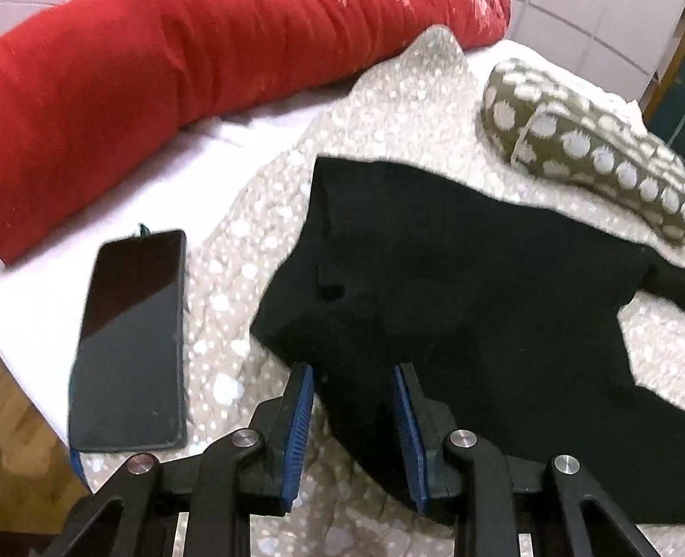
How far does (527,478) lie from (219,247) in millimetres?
234

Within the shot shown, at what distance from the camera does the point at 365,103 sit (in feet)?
1.33

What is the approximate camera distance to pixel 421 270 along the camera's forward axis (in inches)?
9.56

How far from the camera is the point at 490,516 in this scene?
0.163 ft

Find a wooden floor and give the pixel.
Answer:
(9, 408)

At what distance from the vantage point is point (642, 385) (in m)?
0.20

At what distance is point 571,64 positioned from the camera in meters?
1.43

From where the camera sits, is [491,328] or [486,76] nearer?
[491,328]

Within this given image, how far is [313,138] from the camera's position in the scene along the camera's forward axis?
333 mm

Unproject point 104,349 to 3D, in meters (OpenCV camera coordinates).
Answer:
(-0.146, 0.041, 0.174)

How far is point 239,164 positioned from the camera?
30.6 cm

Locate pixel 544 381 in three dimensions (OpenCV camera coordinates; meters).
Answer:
(0.142, 0.071, 0.209)

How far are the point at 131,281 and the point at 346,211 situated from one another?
6.37 inches

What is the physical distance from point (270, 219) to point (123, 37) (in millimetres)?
196

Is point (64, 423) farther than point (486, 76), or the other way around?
point (486, 76)

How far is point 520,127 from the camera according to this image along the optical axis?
1.159 ft

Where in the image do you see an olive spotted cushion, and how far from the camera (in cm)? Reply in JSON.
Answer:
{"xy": [593, 153], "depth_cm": 32.8}

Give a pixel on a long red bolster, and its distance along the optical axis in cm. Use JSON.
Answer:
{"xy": [157, 79], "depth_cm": 22.1}

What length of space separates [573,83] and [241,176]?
1127 mm

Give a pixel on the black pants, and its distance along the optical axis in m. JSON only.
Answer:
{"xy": [497, 289], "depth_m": 0.244}

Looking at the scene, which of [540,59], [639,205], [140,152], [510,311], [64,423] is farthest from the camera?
[540,59]

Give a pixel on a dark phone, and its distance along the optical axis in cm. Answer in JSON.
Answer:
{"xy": [131, 340], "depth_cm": 18.0}
